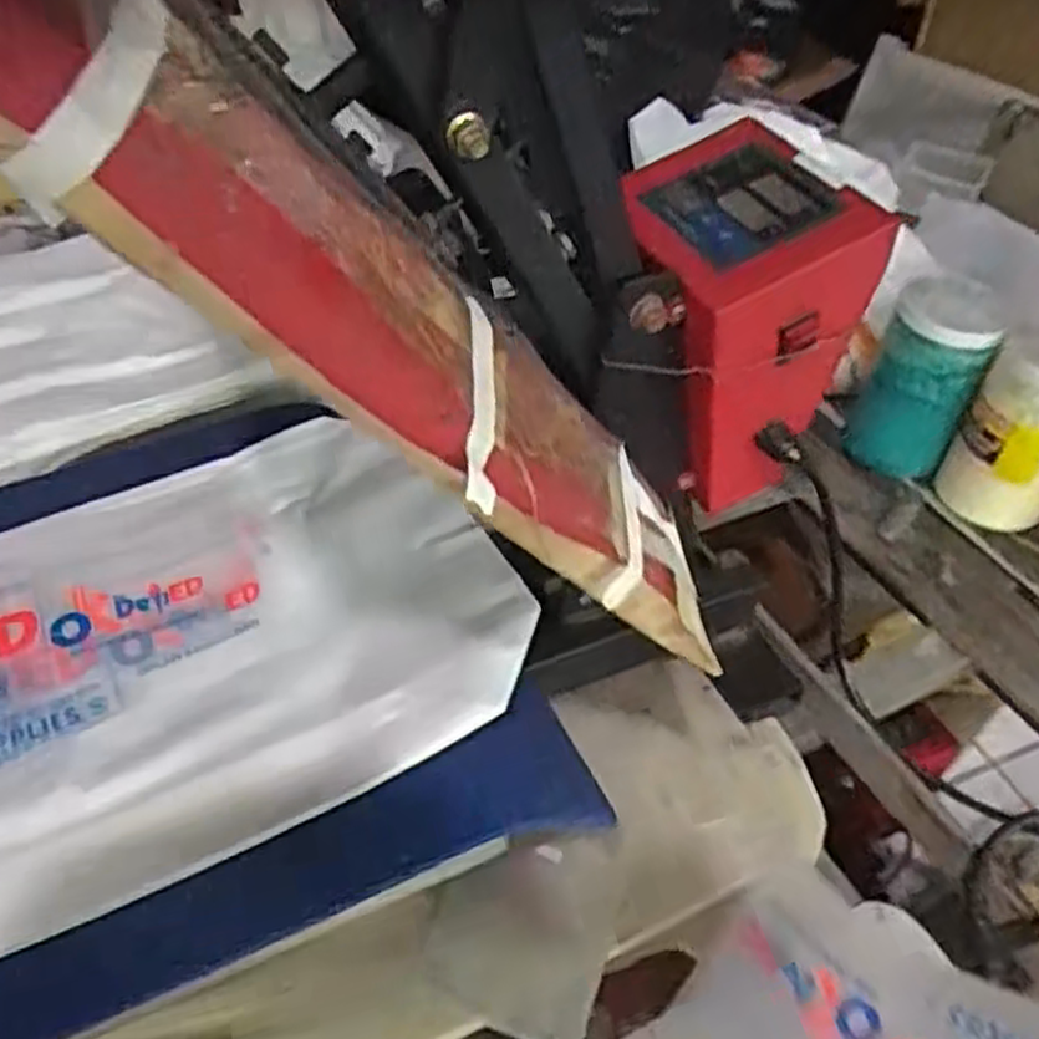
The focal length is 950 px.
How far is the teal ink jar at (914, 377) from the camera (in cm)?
87.9
